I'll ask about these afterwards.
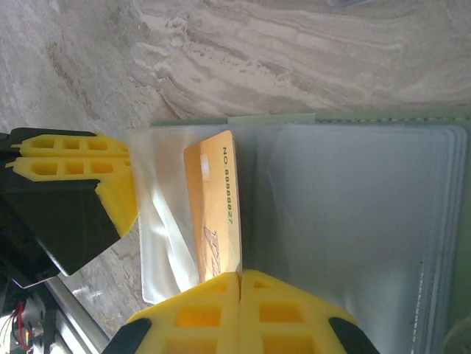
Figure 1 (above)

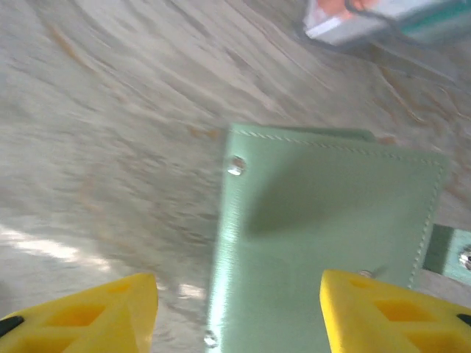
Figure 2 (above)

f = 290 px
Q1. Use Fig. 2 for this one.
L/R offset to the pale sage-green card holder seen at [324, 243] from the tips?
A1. 3.2 centimetres right

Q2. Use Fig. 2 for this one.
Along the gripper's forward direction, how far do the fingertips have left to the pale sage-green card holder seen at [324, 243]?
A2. 1.8 centimetres

